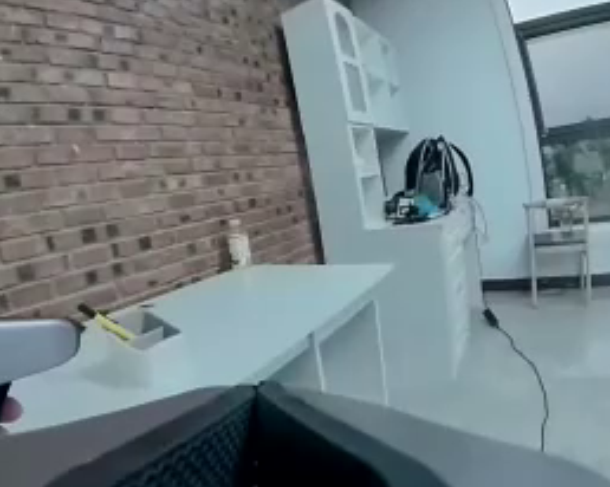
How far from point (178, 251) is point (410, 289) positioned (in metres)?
0.99

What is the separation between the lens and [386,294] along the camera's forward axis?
5.335 ft

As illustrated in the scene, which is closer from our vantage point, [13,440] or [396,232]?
[13,440]

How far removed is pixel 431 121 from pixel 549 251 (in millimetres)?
1213

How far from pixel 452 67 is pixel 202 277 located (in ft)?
7.49

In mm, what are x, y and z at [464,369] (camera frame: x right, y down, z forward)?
(750, 596, 1605)

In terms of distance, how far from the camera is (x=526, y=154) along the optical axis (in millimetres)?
2235

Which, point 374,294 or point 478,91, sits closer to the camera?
point 374,294

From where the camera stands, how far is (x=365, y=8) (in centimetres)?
252.7

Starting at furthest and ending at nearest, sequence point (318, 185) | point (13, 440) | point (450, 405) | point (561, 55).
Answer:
point (561, 55)
point (318, 185)
point (450, 405)
point (13, 440)

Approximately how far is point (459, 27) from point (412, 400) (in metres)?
2.43

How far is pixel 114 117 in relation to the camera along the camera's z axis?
3.095 ft

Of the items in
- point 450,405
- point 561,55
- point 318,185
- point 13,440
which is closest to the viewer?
point 13,440

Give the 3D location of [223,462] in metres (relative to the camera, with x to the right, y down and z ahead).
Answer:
(-0.021, 0.061, 0.091)

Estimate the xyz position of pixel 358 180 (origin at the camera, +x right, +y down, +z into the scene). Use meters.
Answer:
(0.244, -0.280, 1.600)

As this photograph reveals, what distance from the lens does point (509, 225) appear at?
2.37 meters

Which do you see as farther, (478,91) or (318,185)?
(478,91)

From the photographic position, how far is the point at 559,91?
2172 millimetres

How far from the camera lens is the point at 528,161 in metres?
2.24

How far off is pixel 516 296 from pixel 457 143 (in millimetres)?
1136

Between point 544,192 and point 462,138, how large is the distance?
0.68 meters

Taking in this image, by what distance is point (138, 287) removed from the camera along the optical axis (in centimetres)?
100.6

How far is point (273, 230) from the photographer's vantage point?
5.115ft
